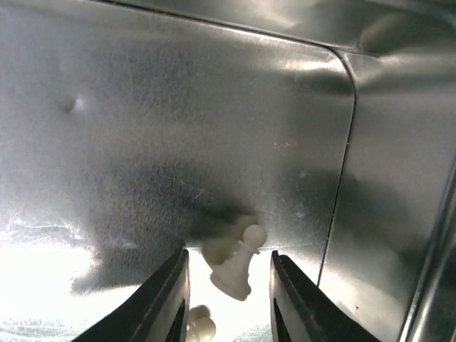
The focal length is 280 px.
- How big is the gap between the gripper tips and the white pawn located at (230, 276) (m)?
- 0.008 m
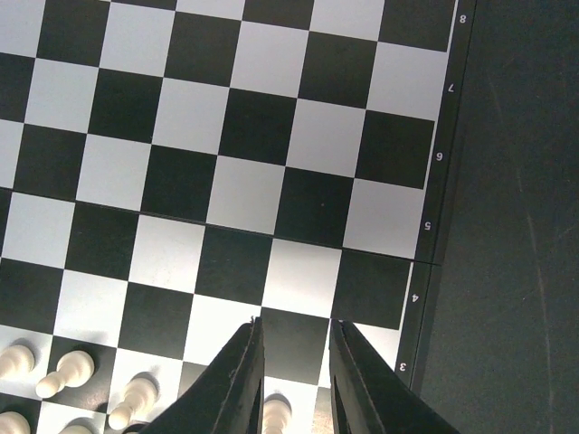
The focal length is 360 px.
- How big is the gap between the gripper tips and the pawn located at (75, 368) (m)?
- 0.118 m
